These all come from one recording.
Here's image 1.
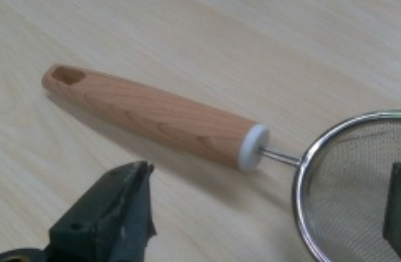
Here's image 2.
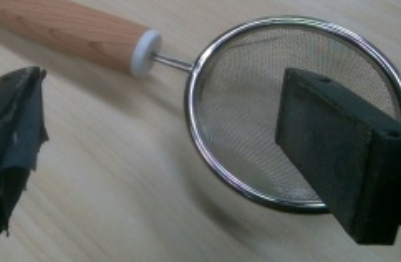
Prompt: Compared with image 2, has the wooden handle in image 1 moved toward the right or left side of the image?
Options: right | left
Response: right

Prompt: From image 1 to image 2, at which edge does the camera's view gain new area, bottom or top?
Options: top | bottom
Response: bottom

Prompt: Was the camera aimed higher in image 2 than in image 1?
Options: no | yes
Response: no

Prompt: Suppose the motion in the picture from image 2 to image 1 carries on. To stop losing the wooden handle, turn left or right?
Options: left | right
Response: right

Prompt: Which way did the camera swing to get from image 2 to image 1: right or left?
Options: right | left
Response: left

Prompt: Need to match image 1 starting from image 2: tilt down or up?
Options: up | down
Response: up

